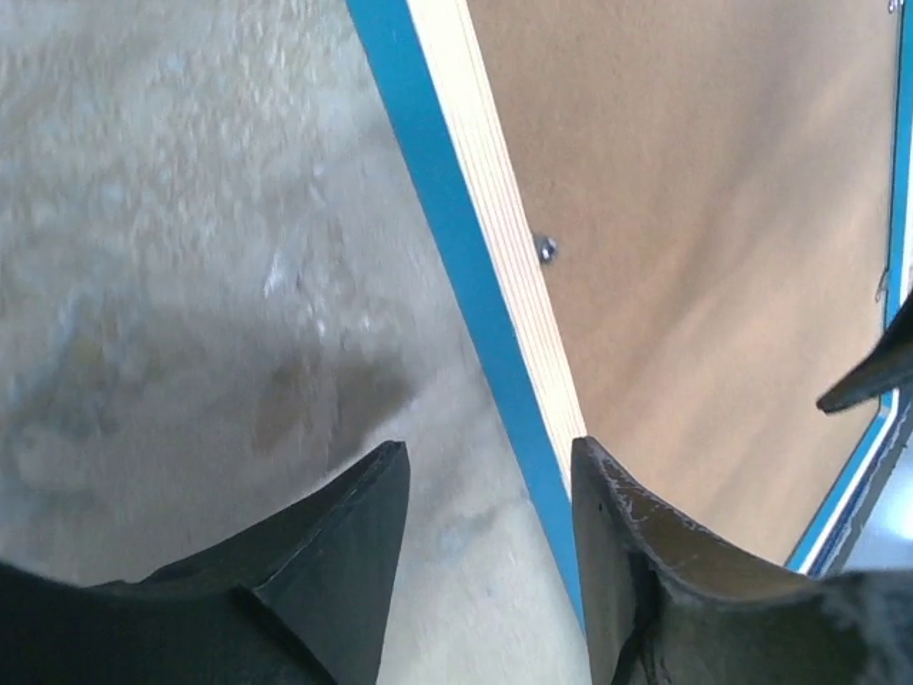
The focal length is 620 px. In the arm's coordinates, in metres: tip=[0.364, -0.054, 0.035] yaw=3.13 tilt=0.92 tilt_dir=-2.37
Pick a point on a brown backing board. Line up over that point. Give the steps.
Brown backing board: pixel (701, 113)
Spot straight below the gripper: (425, 422)
Error right in the image: about 0.123 m
Error up in the image: about 0.091 m
Image right, in the arm's axes = (cos(yaw), sin(yaw)) = (cos(3.13), sin(3.13)) = (-1.000, 0.012)
Image up, in the arm's axes = (-sin(yaw), cos(yaw)) = (-0.012, -1.000)
Move = error right * image right + error up * image up = 0.123 * (-1.000, 0.012) + 0.091 * (-0.012, -1.000) = (-0.124, -0.090) m
Target = tip + move = (0.364, -0.054) + (-0.124, -0.090) = (0.240, -0.144) m
Length of the move = sqrt((-0.124)^2 + (-0.090)^2) = 0.153 m
Lined up to begin with (within 0.02 m)? 0.153 >= 0.02, so no
